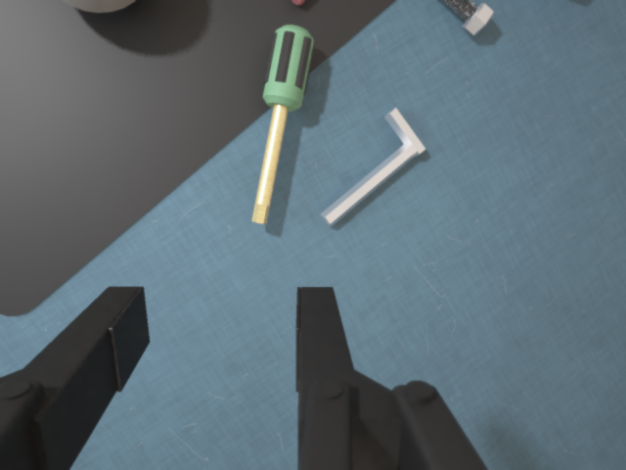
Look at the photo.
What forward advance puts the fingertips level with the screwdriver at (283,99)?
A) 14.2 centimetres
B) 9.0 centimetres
A
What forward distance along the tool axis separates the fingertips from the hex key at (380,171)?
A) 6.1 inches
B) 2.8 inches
A
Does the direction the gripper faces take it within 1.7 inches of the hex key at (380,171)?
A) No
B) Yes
A
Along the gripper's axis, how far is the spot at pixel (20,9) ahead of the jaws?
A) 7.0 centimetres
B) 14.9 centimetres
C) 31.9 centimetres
B
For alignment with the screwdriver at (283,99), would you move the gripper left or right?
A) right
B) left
A
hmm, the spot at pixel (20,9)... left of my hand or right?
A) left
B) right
A
